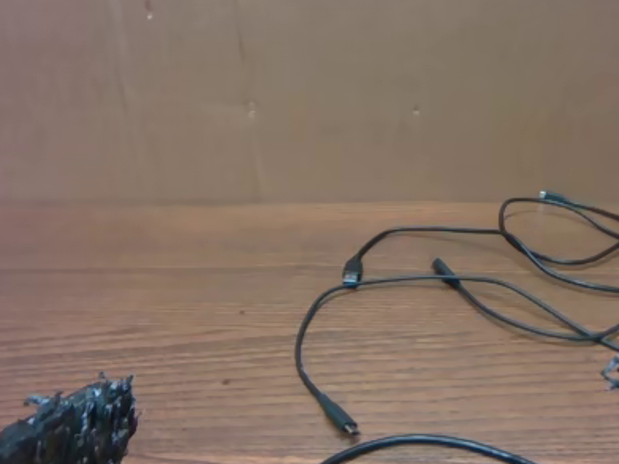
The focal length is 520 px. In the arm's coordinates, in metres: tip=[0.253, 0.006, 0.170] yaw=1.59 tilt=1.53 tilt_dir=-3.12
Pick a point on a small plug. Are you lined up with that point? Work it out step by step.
Small plug: at (336, 414)
Spot straight below the gripper: below the image
Offset right in the image ≈ -0.035 m
Offset up in the image ≈ 0.164 m
Image right, in the arm's axes = (cos(yaw), sin(yaw)) = (cos(1.59), sin(1.59)) = (-0.019, 1.000)
Image up, in the arm's axes = (-sin(yaw), cos(yaw)) = (-1.000, -0.019)
Move = offset right · image right + offset up · image up = -0.035 · (-0.019, 1.000) + 0.164 · (-1.000, -0.019) = (-0.163, -0.038) m
New position = tip + move = (0.253, 0.006) + (-0.163, -0.038) = (0.090, -0.032) m
Length of the move = √((-0.163)² + (-0.038)²) = 0.167 m
Lined up (within 0.02 m)? 0.167 ≥ 0.02, so no
